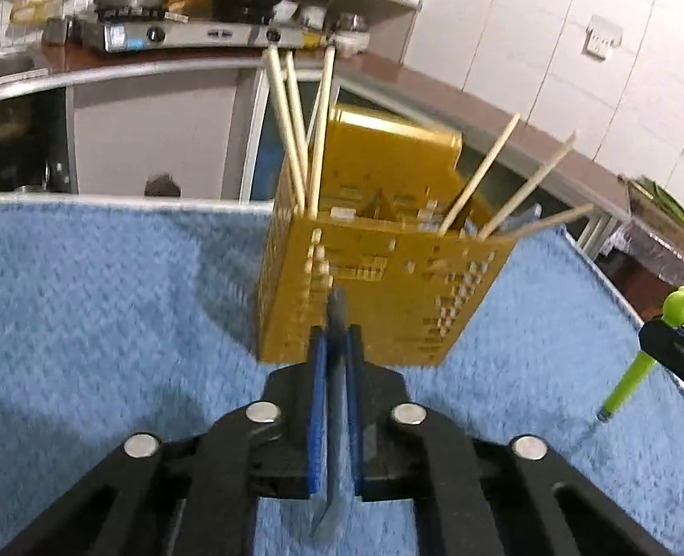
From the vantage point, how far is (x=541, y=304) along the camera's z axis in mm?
432

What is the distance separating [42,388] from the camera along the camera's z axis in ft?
0.637

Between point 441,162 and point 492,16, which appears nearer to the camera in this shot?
point 441,162

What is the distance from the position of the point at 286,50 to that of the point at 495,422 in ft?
4.145

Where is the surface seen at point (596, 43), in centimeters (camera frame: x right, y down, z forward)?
(100.9, -88.0, 107.7)

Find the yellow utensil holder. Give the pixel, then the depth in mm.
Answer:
(385,295), 247 mm

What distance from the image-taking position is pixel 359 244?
8.51 inches

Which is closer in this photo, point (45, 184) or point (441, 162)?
point (441, 162)

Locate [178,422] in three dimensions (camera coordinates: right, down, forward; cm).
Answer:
(-10.1, 9.2, 21.8)

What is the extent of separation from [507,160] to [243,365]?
3.250 feet

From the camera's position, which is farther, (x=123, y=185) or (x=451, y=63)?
(x=451, y=63)

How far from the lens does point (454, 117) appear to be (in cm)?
105.0

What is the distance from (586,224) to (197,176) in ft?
3.998

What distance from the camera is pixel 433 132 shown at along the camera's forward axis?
0.264m

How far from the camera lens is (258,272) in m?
0.344

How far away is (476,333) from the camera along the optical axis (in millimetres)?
363

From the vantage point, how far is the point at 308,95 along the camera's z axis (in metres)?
1.265

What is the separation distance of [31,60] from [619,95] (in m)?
1.965

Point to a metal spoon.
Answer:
(329, 497)

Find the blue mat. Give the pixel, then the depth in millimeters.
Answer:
[19, 314], 223 millimeters
